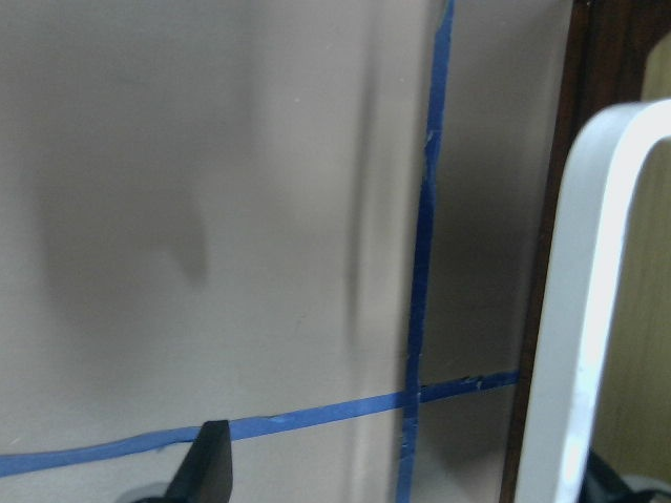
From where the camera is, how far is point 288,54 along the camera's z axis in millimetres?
216

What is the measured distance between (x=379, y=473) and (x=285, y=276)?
136 mm

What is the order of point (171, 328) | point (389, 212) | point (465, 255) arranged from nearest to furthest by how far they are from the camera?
1. point (171, 328)
2. point (389, 212)
3. point (465, 255)

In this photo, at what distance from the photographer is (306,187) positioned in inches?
9.10

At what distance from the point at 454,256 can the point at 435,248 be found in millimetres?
14

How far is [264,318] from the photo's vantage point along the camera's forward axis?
235mm

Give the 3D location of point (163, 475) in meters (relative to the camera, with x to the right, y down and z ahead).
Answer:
(-0.081, 0.105, 0.228)

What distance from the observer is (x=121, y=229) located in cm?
20.1

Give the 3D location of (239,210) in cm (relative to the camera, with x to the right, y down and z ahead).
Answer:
(-4.3, -1.8, 22.0)

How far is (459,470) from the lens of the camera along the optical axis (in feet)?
1.016

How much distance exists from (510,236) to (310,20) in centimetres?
16.7

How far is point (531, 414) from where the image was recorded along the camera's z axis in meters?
0.145

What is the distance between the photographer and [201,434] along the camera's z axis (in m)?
0.135

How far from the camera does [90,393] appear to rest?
0.681 feet

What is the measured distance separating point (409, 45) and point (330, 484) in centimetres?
23.6

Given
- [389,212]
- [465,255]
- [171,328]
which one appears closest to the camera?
[171,328]

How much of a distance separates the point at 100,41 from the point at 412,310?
0.635ft

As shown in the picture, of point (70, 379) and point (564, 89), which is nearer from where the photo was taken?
point (70, 379)

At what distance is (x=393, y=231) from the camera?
0.840ft

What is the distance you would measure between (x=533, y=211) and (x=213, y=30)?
0.206m

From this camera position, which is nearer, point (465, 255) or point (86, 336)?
point (86, 336)

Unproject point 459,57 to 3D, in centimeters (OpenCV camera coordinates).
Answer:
(6.4, -10.1, 25.4)
